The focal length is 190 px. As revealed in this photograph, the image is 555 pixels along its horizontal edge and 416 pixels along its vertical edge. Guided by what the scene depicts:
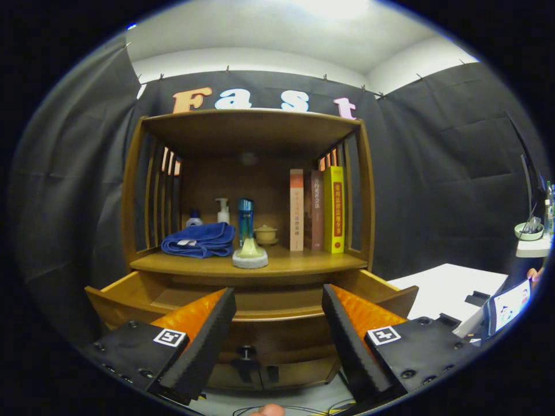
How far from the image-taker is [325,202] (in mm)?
559

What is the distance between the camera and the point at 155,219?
0.466 meters

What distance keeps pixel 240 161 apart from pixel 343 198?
17.13 inches

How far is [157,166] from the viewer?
0.474 m

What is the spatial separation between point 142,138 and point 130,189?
158mm

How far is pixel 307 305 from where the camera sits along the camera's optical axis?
0.402 meters

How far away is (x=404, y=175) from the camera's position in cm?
120.3

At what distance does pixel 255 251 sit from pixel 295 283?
247 mm

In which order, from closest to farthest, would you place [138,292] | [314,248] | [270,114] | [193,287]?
1. [138,292]
2. [270,114]
3. [193,287]
4. [314,248]

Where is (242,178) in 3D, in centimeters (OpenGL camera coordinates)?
(-13.6, 13.2, -72.4)

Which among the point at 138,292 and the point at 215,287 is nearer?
the point at 138,292

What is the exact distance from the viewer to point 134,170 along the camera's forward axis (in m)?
0.338

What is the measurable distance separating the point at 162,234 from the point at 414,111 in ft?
6.201

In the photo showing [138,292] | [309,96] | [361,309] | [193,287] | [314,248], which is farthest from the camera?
[309,96]

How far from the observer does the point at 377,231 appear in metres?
1.144

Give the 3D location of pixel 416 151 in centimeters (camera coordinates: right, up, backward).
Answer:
(105.1, 51.1, -108.9)

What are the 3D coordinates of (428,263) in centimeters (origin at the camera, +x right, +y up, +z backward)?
(104.0, -42.0, -93.5)

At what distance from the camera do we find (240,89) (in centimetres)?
108.3

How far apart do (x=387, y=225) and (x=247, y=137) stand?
3.729ft

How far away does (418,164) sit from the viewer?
1.083 metres

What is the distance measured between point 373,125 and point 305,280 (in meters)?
1.443

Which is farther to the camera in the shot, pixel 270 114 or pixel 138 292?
pixel 270 114

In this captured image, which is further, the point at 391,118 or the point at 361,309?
the point at 391,118
